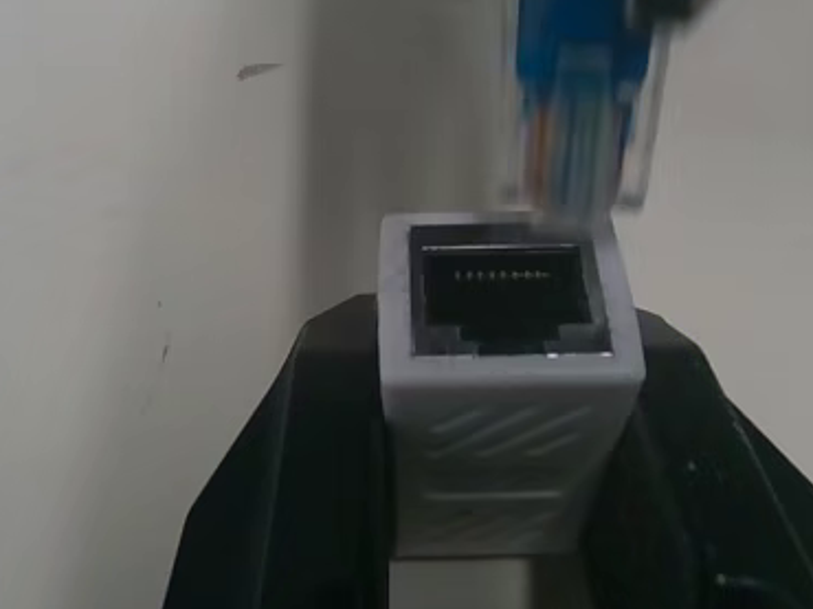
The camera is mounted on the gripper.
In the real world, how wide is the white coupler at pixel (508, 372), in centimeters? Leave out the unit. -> 2.0
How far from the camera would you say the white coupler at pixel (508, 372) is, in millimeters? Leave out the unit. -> 67
